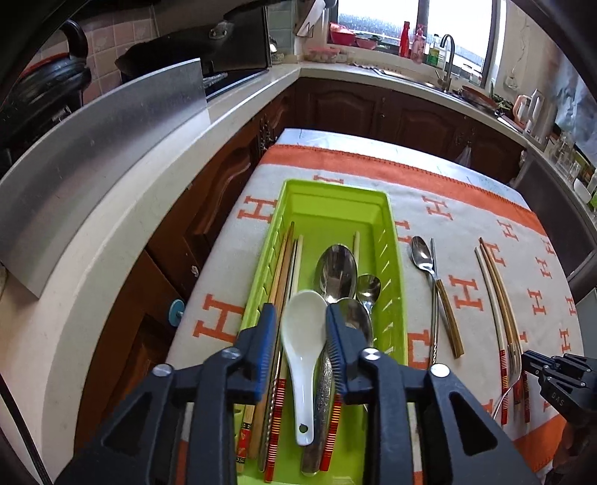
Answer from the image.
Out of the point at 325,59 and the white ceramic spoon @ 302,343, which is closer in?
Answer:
The white ceramic spoon @ 302,343.
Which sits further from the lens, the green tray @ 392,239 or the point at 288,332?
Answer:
The green tray @ 392,239.
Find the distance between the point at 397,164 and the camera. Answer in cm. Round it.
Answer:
37 cm.
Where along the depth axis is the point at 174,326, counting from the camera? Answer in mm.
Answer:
256 mm.
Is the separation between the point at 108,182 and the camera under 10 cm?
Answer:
No.
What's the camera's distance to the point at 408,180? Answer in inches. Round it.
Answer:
14 in.
